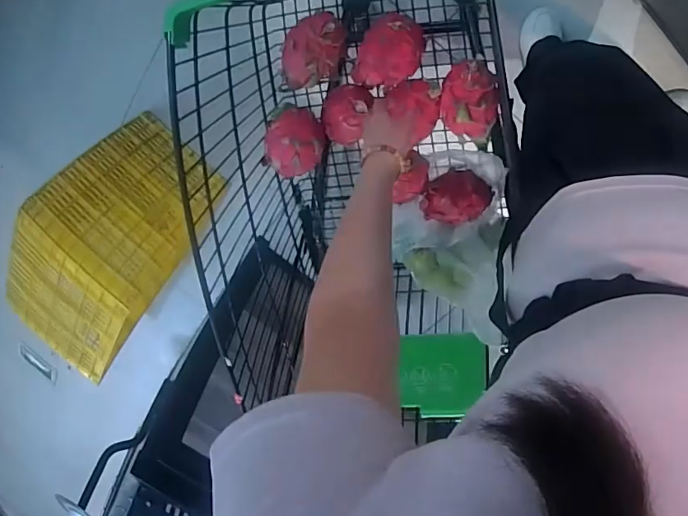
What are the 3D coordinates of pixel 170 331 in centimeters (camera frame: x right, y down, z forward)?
(-71.0, 27.1, 192.7)

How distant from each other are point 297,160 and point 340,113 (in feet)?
0.298

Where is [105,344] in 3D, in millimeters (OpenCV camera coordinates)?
(-576, 184, 1080)

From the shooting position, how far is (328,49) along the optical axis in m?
0.671

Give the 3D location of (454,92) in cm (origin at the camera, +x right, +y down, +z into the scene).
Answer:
(14.2, -22.9, 66.2)

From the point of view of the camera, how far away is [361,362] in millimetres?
346

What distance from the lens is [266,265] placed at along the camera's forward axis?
4.005ft

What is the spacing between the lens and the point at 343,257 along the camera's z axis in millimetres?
429

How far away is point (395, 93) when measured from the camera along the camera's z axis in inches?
26.80

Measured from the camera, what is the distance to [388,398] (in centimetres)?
32.4

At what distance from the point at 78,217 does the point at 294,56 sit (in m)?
0.652

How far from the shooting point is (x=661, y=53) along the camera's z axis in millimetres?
954

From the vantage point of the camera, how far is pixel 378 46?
0.639 meters

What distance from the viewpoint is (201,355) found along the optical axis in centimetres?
116.0

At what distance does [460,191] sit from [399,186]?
0.098 metres
